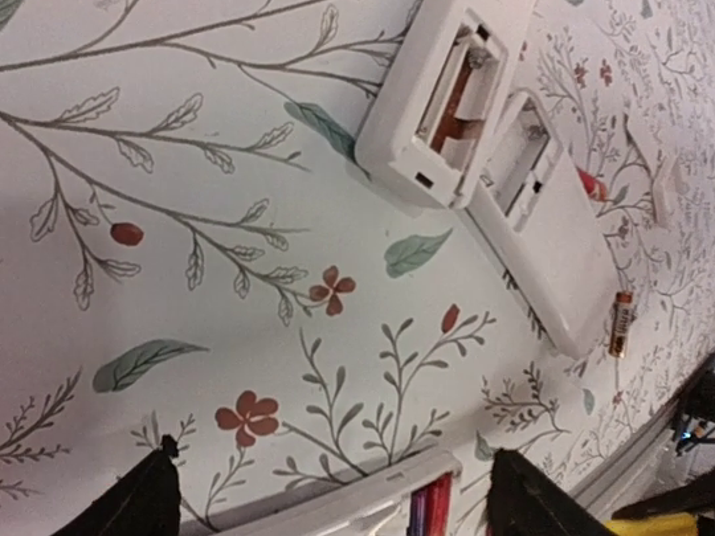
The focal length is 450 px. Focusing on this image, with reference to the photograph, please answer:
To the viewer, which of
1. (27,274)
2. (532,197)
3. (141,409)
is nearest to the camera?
(27,274)

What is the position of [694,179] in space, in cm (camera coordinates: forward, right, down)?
(35.3, 33.1, -8.2)

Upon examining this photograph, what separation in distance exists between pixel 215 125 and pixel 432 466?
0.142 metres

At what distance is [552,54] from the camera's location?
186 mm

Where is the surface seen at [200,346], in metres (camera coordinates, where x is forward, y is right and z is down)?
(0.115, -0.042, 0.021)

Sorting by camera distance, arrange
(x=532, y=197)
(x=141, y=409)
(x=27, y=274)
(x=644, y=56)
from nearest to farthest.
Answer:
(x=27, y=274)
(x=141, y=409)
(x=532, y=197)
(x=644, y=56)

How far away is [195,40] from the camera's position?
0.101m

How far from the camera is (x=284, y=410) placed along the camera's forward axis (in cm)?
13.3

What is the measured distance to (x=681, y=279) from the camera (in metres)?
0.353

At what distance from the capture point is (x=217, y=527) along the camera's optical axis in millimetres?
125

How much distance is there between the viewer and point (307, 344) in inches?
5.27

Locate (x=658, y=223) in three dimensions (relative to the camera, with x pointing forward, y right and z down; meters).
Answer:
(0.291, 0.229, -0.031)

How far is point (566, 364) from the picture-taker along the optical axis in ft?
0.753

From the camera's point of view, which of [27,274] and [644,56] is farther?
[644,56]

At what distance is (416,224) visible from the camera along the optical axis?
15.1 cm

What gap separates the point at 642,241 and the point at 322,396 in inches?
10.14

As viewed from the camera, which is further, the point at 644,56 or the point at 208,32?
the point at 644,56

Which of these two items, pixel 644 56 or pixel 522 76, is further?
pixel 644 56

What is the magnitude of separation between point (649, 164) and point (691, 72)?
7.50 inches

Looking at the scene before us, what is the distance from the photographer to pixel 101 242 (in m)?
0.096

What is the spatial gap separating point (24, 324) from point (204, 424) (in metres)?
0.057

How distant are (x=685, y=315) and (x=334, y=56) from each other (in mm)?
447

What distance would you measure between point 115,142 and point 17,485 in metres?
0.096
